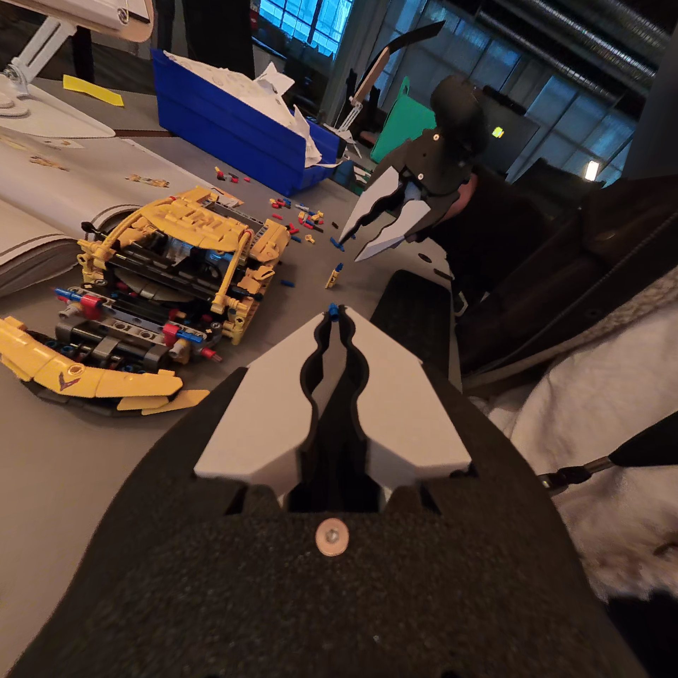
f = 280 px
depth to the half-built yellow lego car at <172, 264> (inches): 8.5
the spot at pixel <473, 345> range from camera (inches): 14.4
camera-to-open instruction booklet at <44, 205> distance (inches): 8.8
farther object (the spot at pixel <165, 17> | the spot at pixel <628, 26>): spot at pixel <628, 26>
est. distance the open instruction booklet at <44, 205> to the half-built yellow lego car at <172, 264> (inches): 4.6
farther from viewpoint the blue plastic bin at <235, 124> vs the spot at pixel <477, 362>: blue plastic bin at <235, 124>
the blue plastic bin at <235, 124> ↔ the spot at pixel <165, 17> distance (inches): 13.1
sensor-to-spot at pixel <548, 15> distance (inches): 156.2
